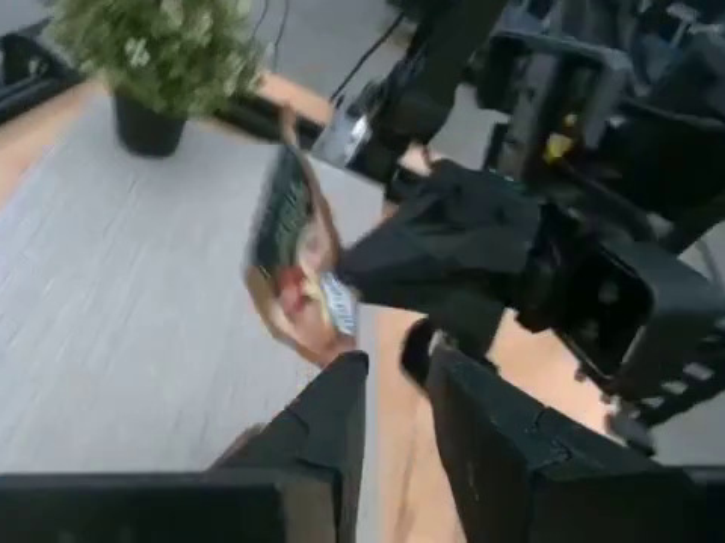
nearest pick (the surface at 573,331, the surface at 704,432) ... surface at 573,331
the surface at 443,504 depth estimate (m) ... 0.39
nearer to lens (the surface at 488,85 / the surface at 470,388) ... surface at 470,388
